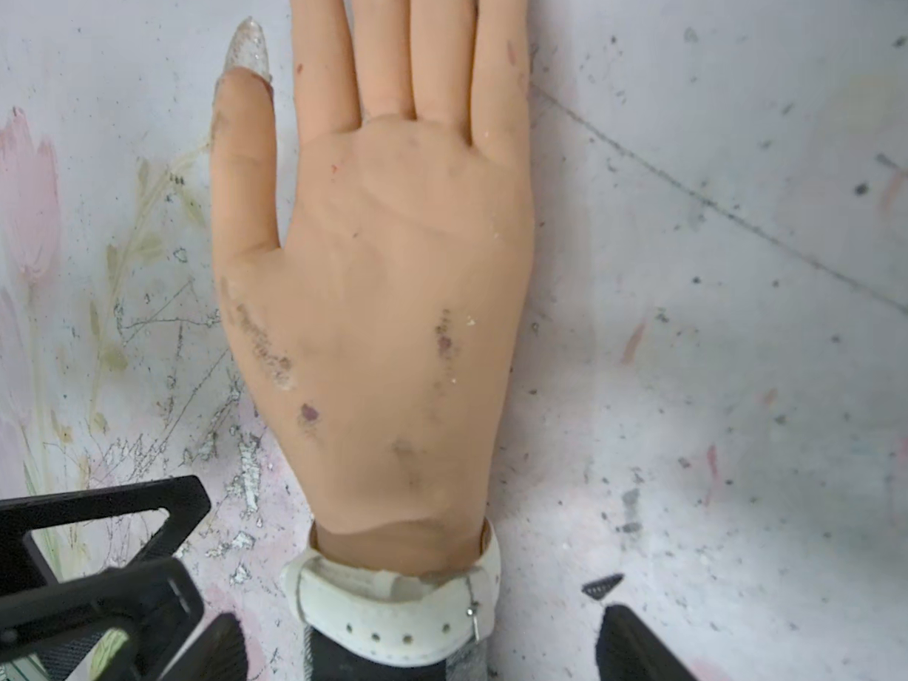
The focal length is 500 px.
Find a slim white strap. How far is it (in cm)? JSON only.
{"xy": [401, 621], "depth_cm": 11.5}
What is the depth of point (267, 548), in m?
0.227
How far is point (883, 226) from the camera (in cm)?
9.4
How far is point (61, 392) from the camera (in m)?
0.348
